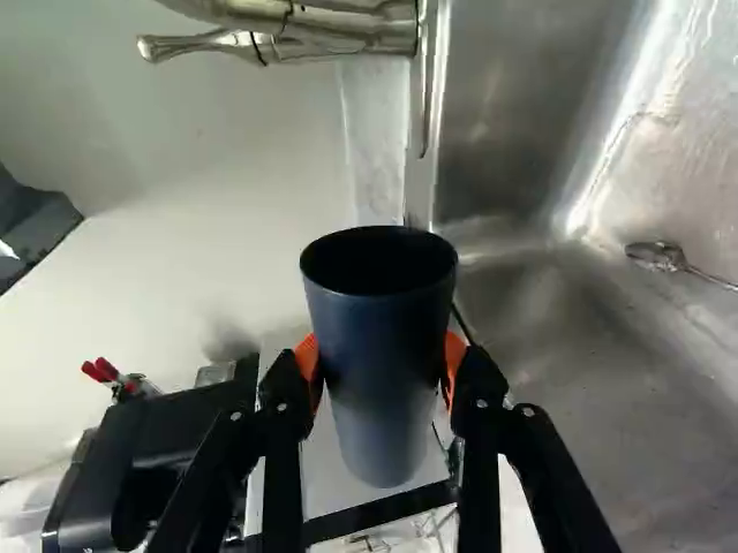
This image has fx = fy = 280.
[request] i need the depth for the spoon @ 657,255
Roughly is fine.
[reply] The depth is 29 cm.
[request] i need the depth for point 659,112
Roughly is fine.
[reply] The depth is 27 cm.
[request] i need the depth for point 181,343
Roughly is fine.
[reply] The depth is 67 cm.
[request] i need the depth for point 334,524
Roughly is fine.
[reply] The depth is 37 cm.
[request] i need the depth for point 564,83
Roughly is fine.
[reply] The depth is 29 cm.
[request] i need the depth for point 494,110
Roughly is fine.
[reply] The depth is 30 cm.
